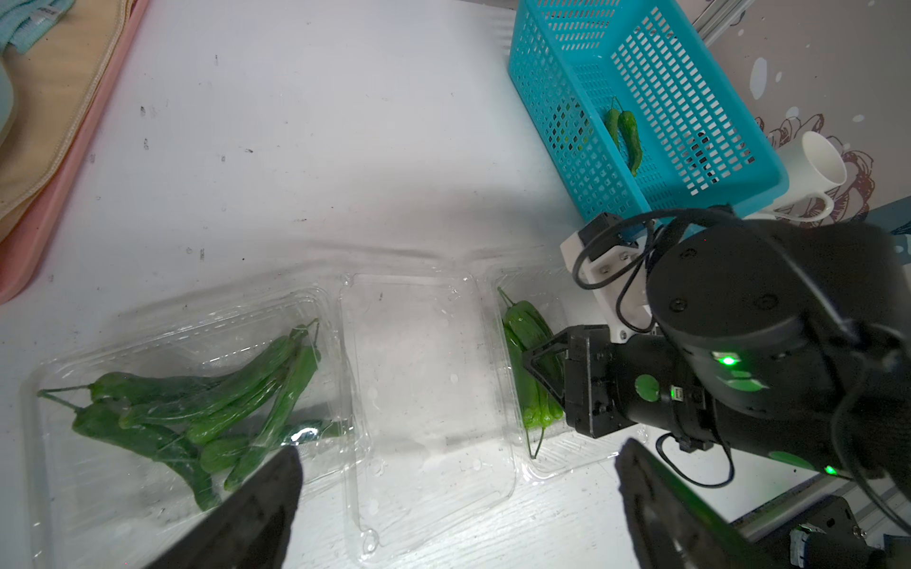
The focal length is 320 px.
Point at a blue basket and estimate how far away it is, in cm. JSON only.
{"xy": [557, 147], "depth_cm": 40.5}
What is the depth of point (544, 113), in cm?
40.7
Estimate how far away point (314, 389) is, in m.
0.274
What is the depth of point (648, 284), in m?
0.151
